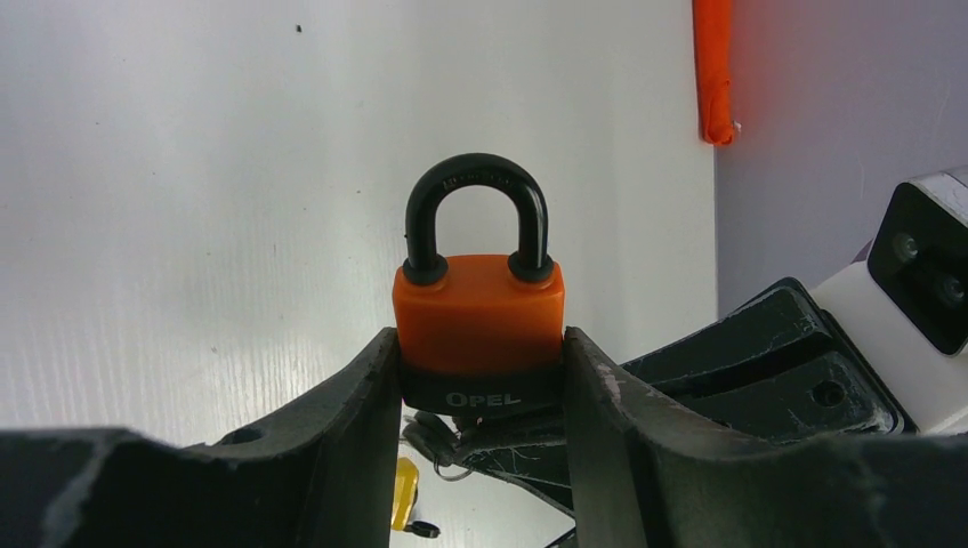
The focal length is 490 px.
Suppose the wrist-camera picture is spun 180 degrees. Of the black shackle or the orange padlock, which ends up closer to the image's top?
The orange padlock
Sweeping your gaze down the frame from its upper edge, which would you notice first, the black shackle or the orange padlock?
The black shackle
